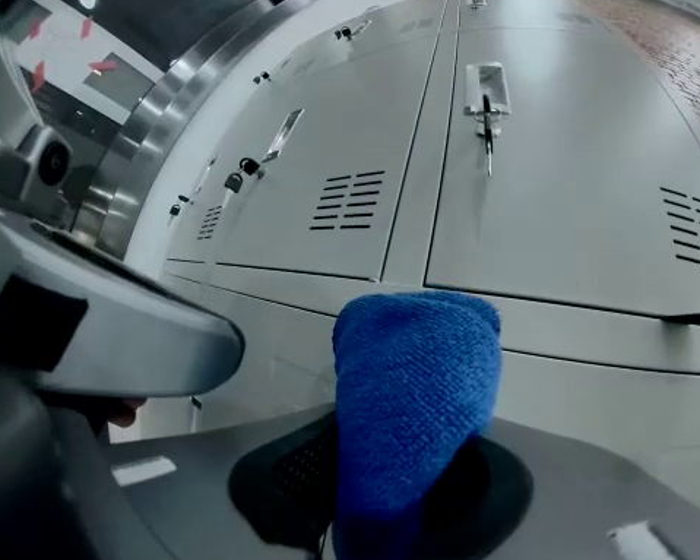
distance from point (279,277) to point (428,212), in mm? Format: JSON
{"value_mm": 146}
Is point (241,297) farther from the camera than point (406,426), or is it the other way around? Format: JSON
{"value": "point (241,297)"}
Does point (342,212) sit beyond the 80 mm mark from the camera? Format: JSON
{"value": true}
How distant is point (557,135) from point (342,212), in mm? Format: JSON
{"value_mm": 194}
